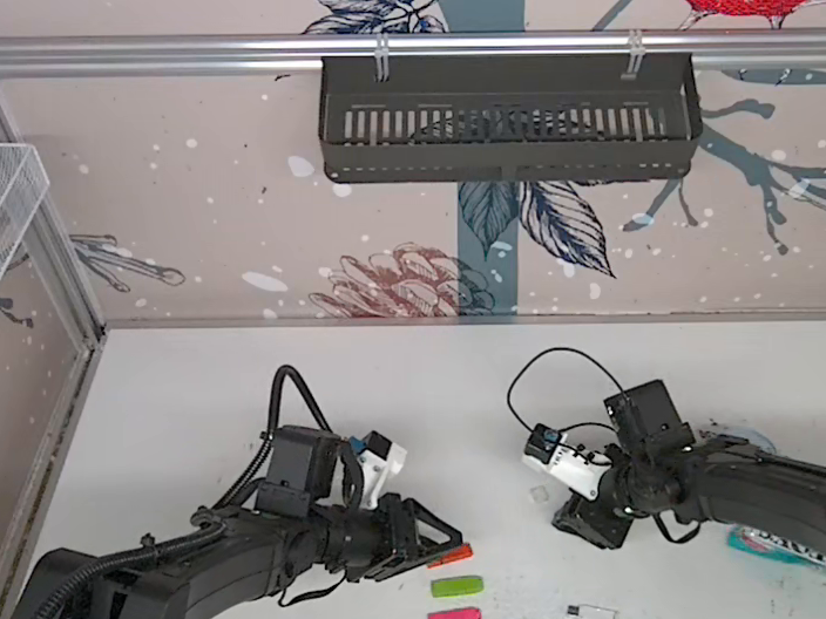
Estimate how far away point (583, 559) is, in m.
0.987
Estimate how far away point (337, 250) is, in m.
1.189
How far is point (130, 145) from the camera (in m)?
1.061
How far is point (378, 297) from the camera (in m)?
1.251
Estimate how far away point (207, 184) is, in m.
1.100
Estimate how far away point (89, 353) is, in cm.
127.6
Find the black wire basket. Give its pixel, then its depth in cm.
(384, 117), 96.0 cm
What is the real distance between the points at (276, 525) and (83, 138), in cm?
62.9
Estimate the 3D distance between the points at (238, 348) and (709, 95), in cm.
71.2
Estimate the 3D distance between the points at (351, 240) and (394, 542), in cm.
51.4
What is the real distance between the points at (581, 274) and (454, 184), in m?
0.241
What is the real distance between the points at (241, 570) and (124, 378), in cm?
65.5
